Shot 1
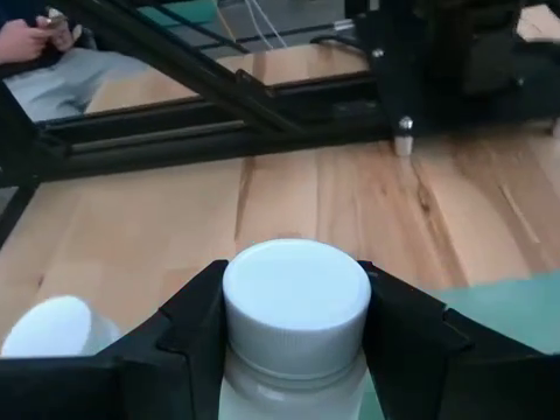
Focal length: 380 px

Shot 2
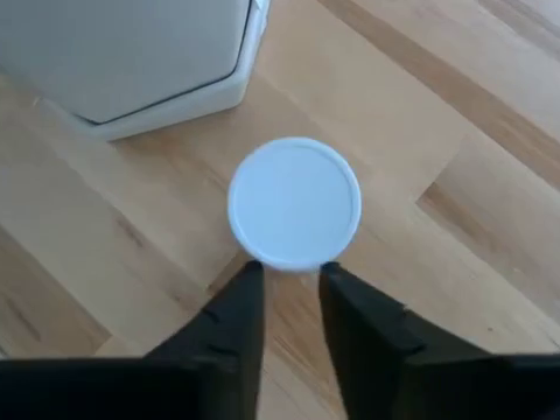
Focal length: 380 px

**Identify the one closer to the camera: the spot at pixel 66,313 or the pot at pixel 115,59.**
pot at pixel 115,59

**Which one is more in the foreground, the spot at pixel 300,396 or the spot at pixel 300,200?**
spot at pixel 300,200

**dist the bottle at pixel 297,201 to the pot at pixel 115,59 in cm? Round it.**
6

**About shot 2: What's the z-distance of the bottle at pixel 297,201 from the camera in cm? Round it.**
10

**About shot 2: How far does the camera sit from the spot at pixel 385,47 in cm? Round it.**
17

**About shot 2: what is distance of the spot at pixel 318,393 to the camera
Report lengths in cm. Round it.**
17

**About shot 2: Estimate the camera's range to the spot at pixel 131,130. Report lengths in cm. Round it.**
16

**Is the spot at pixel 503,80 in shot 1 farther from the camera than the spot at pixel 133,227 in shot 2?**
Yes.

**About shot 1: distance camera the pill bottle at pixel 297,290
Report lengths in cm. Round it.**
9

